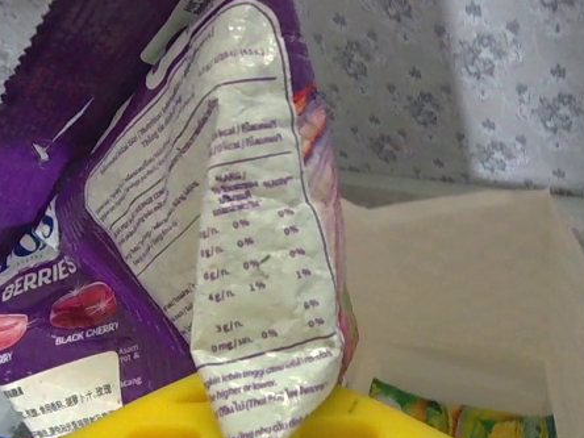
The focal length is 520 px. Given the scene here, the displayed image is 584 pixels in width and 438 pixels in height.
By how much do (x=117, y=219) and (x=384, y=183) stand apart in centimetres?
54.2

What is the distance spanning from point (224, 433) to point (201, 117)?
0.04 m

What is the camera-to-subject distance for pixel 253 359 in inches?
2.53

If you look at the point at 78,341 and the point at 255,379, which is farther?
the point at 78,341

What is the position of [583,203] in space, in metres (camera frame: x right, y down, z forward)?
(0.278, -0.016, 0.517)

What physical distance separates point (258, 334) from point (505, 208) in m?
0.20

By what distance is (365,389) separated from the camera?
0.47 meters

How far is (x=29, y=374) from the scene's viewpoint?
0.11 meters

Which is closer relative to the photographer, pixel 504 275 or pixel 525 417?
pixel 504 275

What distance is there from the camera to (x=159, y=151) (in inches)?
3.35

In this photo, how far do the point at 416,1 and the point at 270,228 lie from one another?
0.41 m

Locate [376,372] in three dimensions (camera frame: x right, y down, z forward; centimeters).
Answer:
(7.5, 13.8, 47.7)

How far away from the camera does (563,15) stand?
381 mm

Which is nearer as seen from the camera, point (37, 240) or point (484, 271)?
point (37, 240)

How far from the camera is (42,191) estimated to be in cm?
10.7

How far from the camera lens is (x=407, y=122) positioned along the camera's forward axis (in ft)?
1.78

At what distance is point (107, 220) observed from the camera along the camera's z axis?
0.318 ft

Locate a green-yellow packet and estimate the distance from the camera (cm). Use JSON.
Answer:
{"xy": [454, 424], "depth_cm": 40.5}
